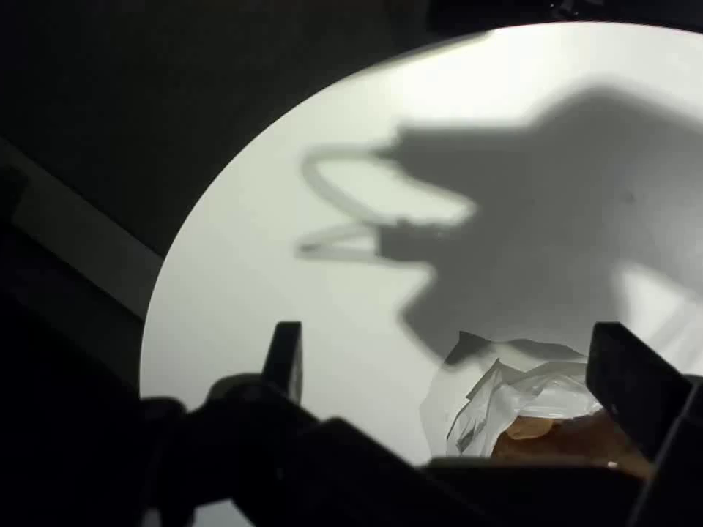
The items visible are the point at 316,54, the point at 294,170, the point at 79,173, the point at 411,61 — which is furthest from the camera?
the point at 79,173

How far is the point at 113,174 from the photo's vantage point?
1482 mm

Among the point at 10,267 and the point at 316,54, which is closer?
the point at 316,54

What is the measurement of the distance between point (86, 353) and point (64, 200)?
466 mm

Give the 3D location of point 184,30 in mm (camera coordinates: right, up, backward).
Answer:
(-407, 570, -1314)

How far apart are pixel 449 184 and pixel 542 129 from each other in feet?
0.338

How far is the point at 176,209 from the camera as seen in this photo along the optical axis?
4.871ft

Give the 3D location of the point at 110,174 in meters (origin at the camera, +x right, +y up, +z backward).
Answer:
(-0.668, 0.246, -1.484)

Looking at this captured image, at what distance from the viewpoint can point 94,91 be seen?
55.46 inches

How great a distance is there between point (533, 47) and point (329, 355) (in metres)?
0.403

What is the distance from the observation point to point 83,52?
1.376 metres

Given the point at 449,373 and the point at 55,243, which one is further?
the point at 55,243

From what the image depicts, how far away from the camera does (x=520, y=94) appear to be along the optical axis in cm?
52.0

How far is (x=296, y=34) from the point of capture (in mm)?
1272

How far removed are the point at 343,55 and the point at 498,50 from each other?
827 mm

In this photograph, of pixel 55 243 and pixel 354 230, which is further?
pixel 55 243

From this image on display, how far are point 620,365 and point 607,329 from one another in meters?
0.013

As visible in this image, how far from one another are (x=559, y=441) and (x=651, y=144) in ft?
1.037

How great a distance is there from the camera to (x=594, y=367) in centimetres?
15.9

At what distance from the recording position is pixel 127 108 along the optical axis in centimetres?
140.8

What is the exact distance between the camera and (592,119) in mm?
515

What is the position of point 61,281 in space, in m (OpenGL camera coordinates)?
(-0.886, -0.055, -1.635)

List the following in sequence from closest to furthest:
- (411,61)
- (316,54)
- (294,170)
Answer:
(411,61), (294,170), (316,54)
